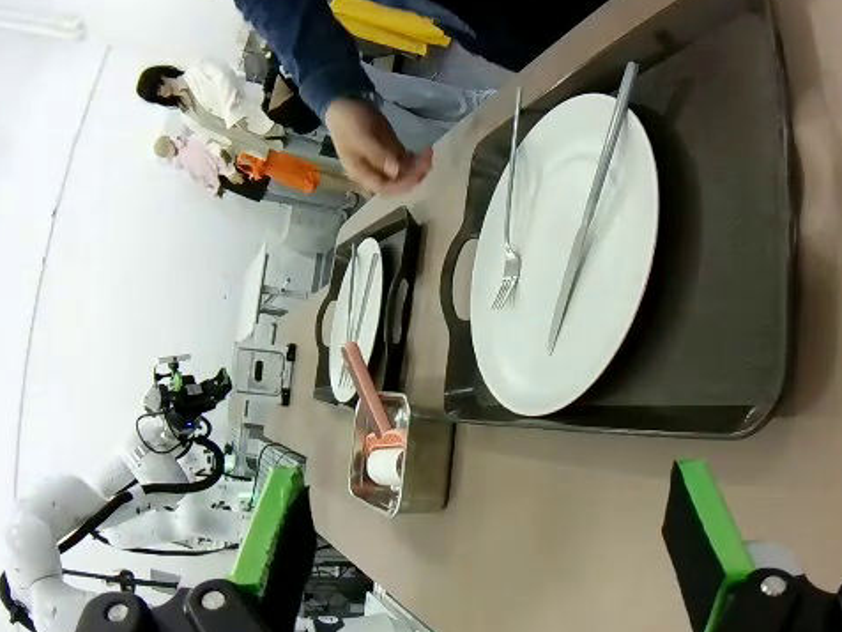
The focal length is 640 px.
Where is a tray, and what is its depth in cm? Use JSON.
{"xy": [699, 369], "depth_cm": 36.9}
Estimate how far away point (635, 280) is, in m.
0.42
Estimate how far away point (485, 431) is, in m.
0.59
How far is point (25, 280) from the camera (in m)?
3.75
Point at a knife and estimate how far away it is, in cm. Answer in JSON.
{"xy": [632, 68], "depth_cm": 44.7}
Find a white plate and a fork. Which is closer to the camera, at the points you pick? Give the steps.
White plate: pixel (529, 379), depth ≈ 51.3 cm
Fork: pixel (510, 277), depth ≈ 57.4 cm
Comparison: 51.3 < 57.4
Closer to the camera: white plate
